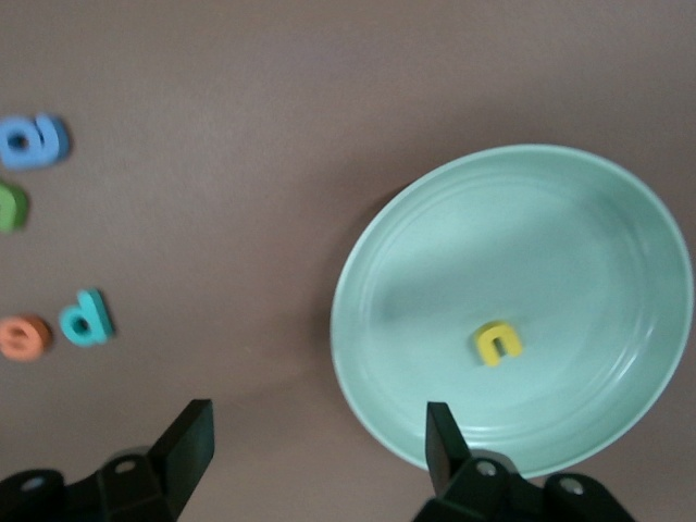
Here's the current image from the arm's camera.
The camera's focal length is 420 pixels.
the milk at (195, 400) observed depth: Not visible.
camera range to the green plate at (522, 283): 0.246 metres.
